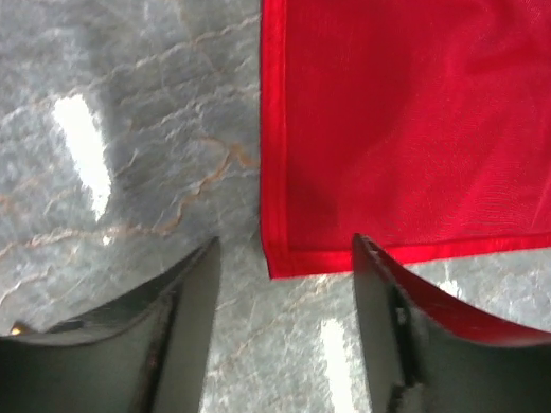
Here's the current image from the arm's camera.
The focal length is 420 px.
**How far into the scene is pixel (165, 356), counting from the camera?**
3.1 inches

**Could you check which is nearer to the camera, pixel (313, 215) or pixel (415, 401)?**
pixel (415, 401)

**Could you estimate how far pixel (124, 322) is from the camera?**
3.1 inches

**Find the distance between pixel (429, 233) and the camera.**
6.9 inches

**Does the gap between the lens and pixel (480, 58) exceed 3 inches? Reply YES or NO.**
YES

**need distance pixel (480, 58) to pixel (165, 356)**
5.8 inches

